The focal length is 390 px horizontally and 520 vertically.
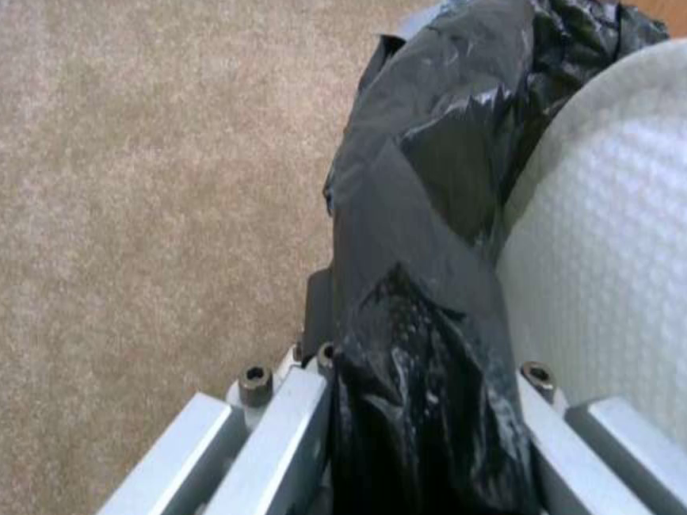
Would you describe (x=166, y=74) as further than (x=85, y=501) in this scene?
Yes

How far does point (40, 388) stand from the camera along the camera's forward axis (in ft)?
1.048

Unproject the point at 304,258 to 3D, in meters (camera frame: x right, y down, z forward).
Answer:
(-0.044, 0.001, 0.428)

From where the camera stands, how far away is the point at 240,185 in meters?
0.446

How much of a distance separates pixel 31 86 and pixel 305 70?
0.331m

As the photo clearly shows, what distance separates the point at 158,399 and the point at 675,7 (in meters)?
0.742

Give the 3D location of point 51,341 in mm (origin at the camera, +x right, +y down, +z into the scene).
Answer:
(-265, 57, 335)

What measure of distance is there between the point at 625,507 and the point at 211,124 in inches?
18.99

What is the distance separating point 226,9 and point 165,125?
185 mm

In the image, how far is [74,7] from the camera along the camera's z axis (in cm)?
49.2

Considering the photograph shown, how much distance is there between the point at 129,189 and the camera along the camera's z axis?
0.411 metres

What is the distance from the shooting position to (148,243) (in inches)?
15.47

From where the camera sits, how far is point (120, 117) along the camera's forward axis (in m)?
0.444

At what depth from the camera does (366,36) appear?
1.962 feet

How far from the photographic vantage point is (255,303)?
0.395 meters

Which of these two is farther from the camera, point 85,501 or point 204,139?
point 204,139

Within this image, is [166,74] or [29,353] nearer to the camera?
[29,353]
